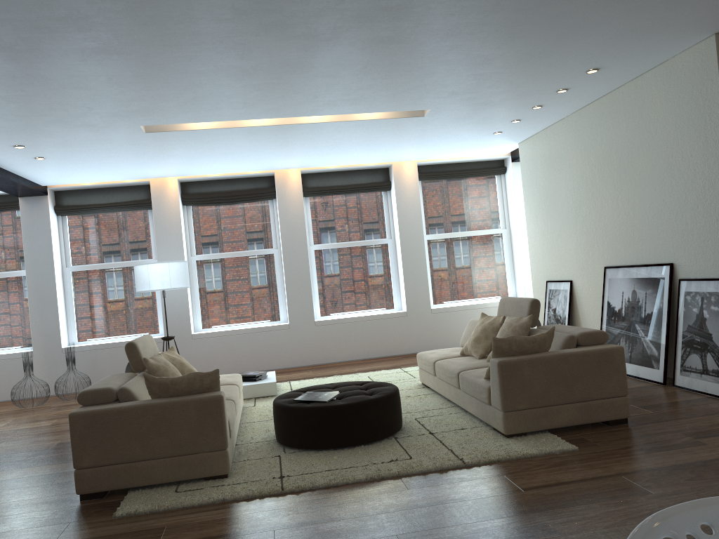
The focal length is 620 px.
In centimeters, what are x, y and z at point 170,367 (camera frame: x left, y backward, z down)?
(155, -511, 80)

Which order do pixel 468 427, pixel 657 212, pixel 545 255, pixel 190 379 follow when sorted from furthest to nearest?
pixel 545 255 > pixel 657 212 > pixel 468 427 > pixel 190 379

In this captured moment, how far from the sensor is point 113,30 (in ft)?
12.9

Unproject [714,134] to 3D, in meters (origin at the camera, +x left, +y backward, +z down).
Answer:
(-2.97, -5.21, -1.13)

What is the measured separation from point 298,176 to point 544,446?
6315 millimetres

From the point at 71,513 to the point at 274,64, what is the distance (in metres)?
3.44

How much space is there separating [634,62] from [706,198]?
139 centimetres

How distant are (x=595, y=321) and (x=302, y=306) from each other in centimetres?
425

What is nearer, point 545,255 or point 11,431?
point 11,431

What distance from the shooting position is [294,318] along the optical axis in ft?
31.2

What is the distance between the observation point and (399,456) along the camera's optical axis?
4.34 meters

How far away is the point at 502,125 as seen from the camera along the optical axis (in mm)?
7754

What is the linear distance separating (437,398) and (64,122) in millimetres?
4435

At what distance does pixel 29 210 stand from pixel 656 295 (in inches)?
325

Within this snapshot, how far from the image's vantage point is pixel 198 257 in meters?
9.63

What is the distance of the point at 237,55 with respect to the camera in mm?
4578

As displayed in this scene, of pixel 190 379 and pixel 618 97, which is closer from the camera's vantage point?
pixel 190 379

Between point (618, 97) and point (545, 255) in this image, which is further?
point (545, 255)

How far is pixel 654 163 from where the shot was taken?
237 inches

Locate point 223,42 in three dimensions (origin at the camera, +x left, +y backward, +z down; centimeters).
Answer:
(94, -430, -157)

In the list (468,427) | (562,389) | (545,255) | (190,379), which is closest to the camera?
(190,379)

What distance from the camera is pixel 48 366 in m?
8.96

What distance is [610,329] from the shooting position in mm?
6824
